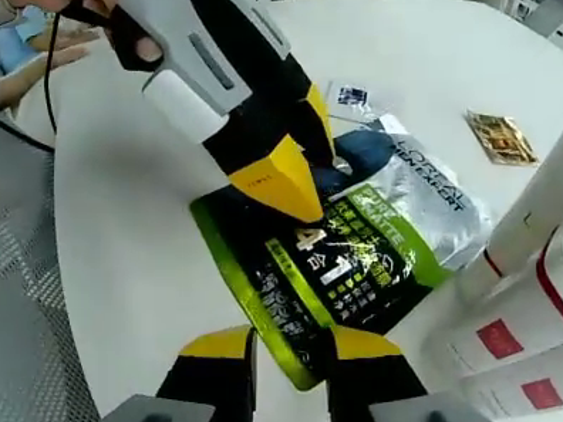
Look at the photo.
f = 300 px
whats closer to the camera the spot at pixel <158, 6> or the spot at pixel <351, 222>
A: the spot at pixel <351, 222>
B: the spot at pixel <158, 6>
B
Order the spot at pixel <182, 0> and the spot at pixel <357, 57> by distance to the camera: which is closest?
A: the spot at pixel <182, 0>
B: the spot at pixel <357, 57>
A
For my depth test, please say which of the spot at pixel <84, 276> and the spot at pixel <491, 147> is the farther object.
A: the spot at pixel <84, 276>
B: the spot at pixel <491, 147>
B
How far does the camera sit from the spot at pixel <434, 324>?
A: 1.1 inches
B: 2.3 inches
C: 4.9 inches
C
